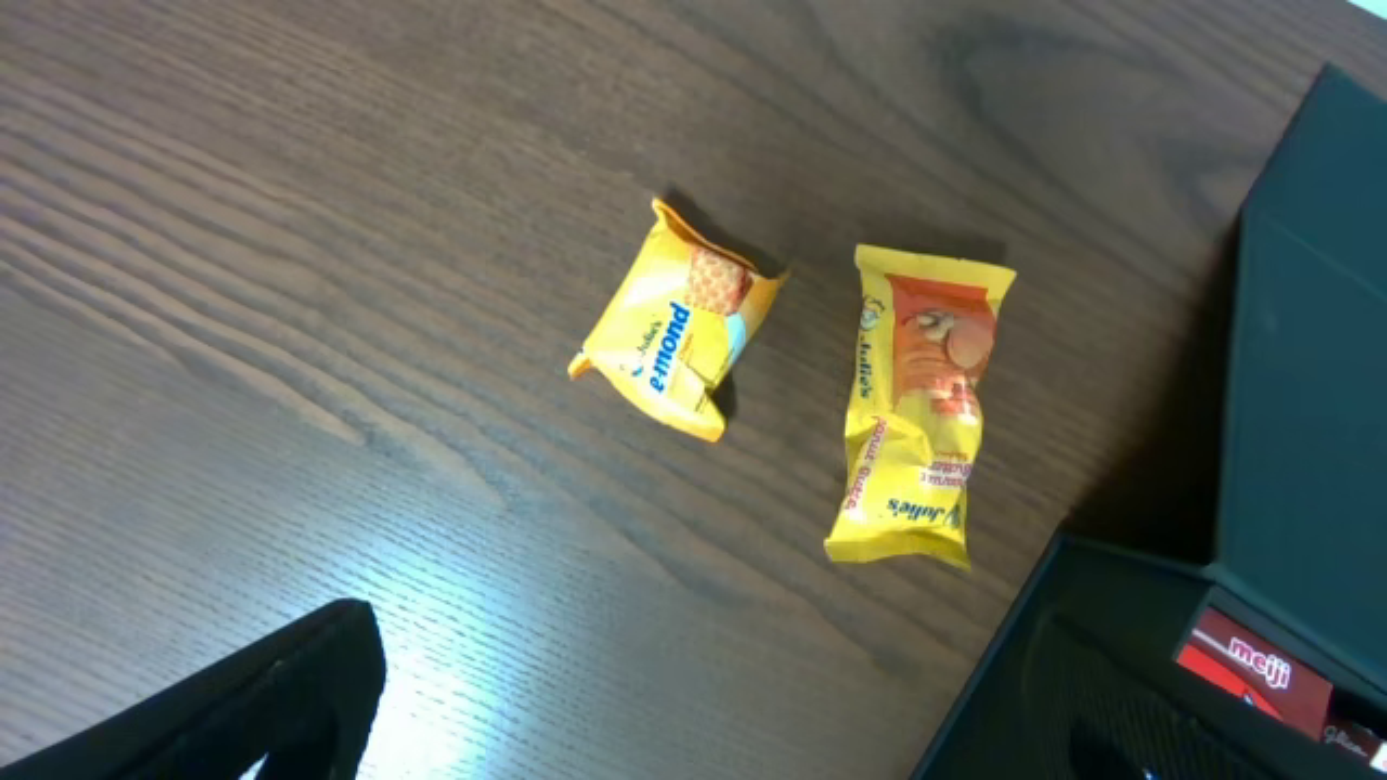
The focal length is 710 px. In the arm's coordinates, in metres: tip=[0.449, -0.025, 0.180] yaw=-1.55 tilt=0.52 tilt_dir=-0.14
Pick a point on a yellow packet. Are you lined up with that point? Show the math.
Yellow packet: at (932, 295)
Where the gripper would land: (652, 503)
Gap right in the image ~ 0.104 m
Gap up in the image ~ 0.082 m
Image right, in the arm's axes = (cos(yaw), sin(yaw)) = (cos(-1.55), sin(-1.55)) = (0.021, -1.000)
Image up, in the arm's axes = (-sin(yaw), cos(yaw)) = (1.000, 0.021)
Move = gap right * image right + gap up * image up = 0.104 * (0.021, -1.000) + 0.082 * (1.000, 0.021) = (0.084, -0.102) m
Target = tip + move = (0.449, -0.025) + (0.084, -0.102) = (0.533, -0.127) m
Distance to move = sqrt(0.084**2 + (-0.102)**2) = 0.132 m
Lined up (within 0.02 m)? 0.132 >= 0.02, so no
